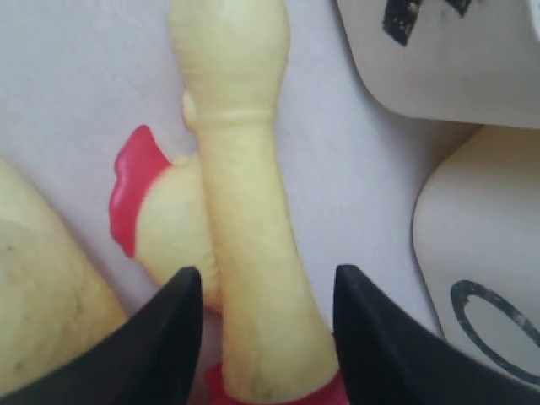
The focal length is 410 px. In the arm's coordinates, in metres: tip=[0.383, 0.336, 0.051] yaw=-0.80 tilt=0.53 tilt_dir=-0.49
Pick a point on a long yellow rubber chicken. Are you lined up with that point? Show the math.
Long yellow rubber chicken: pixel (211, 210)
Going straight down, the gripper lands at: (254, 285)
Offset right in the picture ≈ -0.006 m
Offset up in the picture ≈ 0.020 m
Picture right, in the arm's axes = (cos(yaw), sin(yaw)) = (cos(-0.80), sin(-0.80)) = (0.697, -0.717)
Picture up, in the arm's axes = (-sin(yaw), cos(yaw)) = (0.717, 0.697)
Move = offset right × picture right + offset up × picture up = -0.006 × (0.697, -0.717) + 0.020 × (0.717, 0.697) = (0.010, 0.018) m
Goal = tip + move = (0.383, 0.336) + (0.010, 0.018) = (0.393, 0.354) m
Distance to move = √(0.010² + 0.018²) = 0.021 m
Lined up (within 0.02 m)? 0.021 ≥ 0.02, so no
